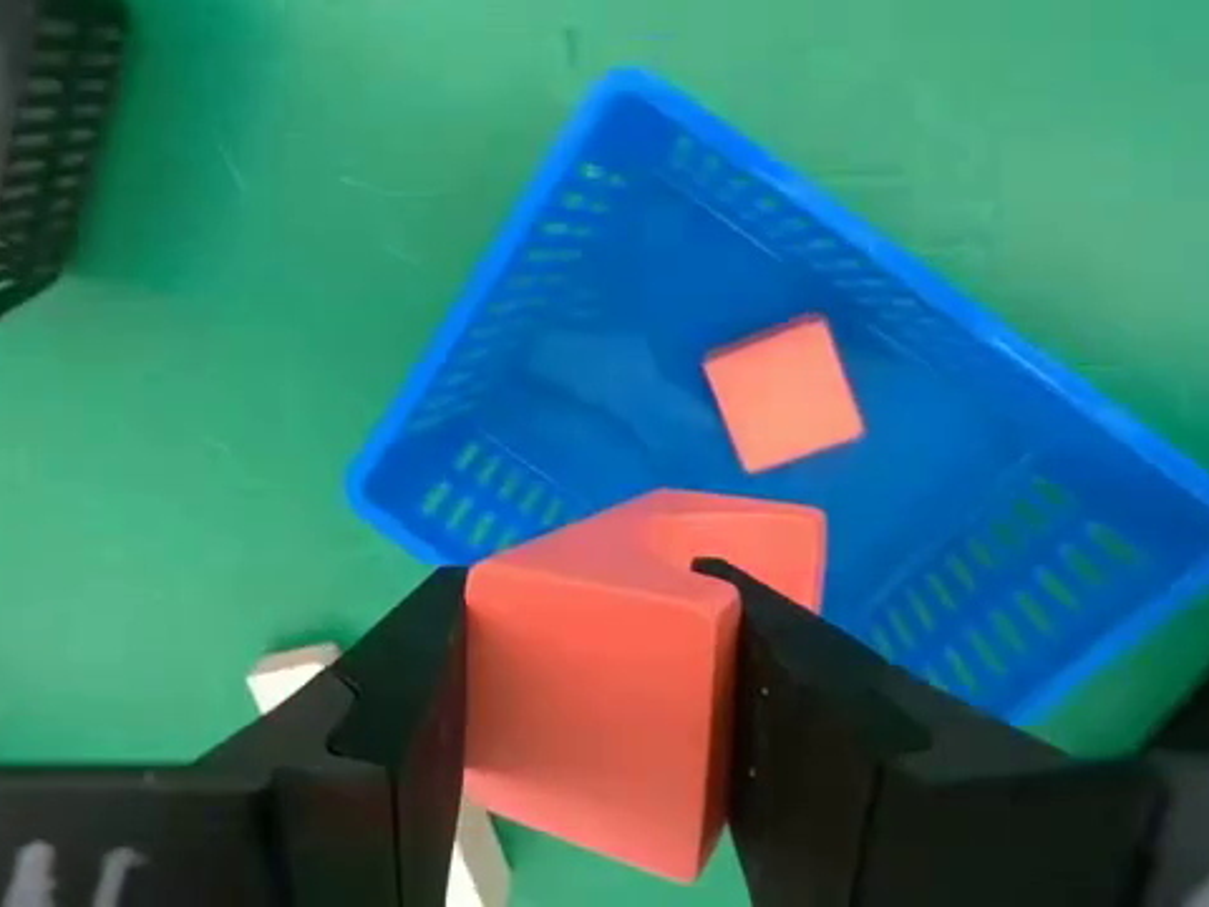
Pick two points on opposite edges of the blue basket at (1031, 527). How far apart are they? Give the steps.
True size ~ 15.4 cm
Edge pixels: (476, 273), (1069, 687)
Size in the image = sqrt((1069 - 476)**2 + (687 - 273)**2) = 723 px
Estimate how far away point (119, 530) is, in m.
0.29
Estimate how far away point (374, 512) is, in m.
0.20
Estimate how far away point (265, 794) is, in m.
0.04
